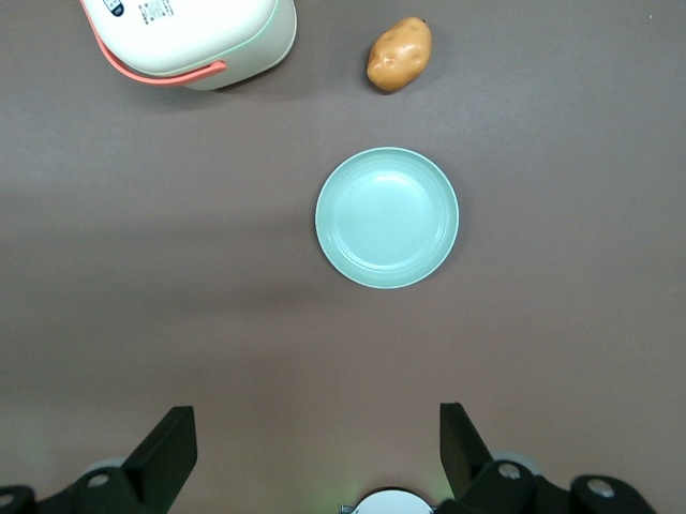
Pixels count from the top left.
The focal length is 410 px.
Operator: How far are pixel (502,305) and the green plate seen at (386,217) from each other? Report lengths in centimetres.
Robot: Approximately 22.0 cm
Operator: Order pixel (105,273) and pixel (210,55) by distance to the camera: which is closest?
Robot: Pixel (210,55)
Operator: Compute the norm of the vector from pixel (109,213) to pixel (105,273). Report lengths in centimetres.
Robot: Approximately 9.6 cm
